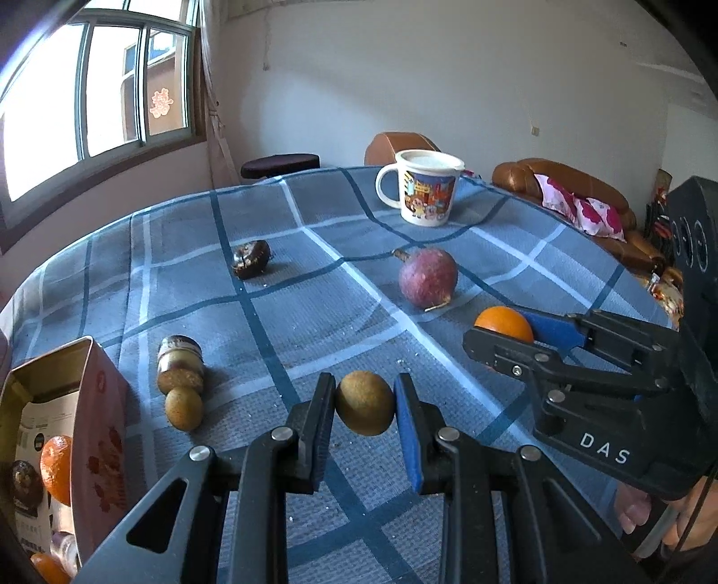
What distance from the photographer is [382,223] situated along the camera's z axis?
0.377 m

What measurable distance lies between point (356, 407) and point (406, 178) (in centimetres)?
32.6

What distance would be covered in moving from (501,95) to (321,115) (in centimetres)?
166.1

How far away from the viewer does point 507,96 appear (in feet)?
5.559

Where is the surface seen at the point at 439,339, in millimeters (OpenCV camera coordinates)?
(58, 22, 201)

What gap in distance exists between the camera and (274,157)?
6.436ft

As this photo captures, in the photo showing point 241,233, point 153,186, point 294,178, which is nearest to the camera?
point 241,233

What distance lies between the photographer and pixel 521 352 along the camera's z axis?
109 millimetres

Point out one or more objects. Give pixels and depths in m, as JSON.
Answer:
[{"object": "brown fruit", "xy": [365, 409], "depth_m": 0.104}]

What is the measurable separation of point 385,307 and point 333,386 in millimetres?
123

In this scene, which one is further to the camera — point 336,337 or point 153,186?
point 153,186

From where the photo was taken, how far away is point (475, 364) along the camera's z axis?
180 mm

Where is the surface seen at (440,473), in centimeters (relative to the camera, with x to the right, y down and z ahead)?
(2.2, 4.6, 6.6)

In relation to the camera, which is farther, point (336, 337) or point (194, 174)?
point (194, 174)

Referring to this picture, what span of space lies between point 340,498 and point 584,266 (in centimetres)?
34.5

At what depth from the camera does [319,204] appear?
0.368 metres

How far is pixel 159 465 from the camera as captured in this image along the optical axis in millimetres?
110

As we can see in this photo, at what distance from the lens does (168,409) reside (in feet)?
0.406
